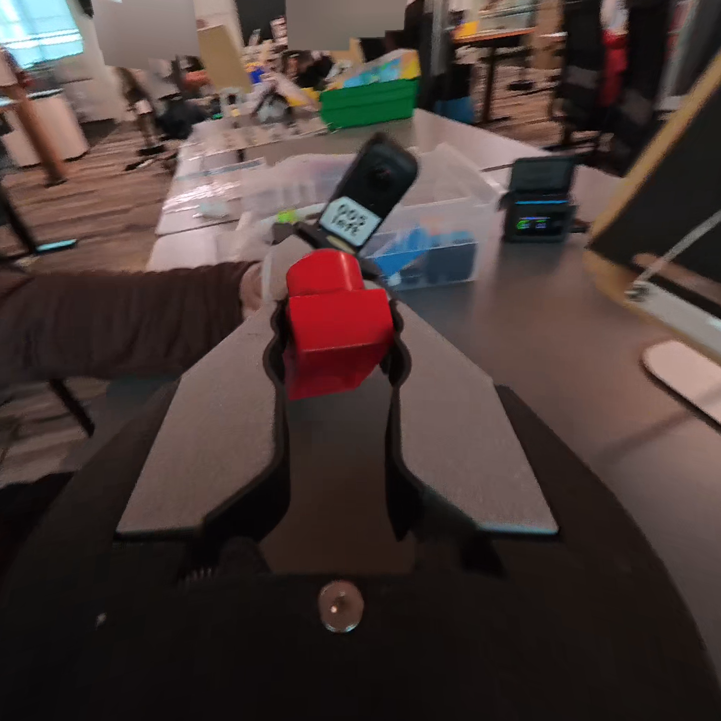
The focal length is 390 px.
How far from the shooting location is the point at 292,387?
0.142 meters

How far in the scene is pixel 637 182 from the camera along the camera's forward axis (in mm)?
277

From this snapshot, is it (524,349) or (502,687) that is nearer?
(502,687)

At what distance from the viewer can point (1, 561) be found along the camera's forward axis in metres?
0.350

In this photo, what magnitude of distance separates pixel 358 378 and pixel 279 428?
2.51 inches

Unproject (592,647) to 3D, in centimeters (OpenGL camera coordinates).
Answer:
(2.8, -3.4, -5.0)

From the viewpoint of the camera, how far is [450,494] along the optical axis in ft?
0.230

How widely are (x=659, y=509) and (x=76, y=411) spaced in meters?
1.096

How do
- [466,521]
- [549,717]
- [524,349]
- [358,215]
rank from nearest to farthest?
[549,717] < [466,521] < [358,215] < [524,349]

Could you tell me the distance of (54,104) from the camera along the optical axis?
14.325 ft

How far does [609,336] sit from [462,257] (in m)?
0.157

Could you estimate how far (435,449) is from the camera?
0.079 m

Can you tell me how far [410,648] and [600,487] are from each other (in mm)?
47

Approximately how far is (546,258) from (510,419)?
0.450 m

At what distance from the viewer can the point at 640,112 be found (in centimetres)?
146.9

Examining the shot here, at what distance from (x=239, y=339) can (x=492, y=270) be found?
1.364 ft

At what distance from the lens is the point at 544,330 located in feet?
1.229

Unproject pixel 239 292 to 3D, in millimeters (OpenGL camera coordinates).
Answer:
(-110, 63, -338)

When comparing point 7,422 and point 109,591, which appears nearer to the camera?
point 109,591

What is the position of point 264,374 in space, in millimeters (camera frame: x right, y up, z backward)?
(-24, -3, -96)

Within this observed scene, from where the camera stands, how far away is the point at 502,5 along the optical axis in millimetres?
4368

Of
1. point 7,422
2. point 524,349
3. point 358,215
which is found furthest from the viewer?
point 7,422

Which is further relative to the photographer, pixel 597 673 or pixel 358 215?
pixel 358 215
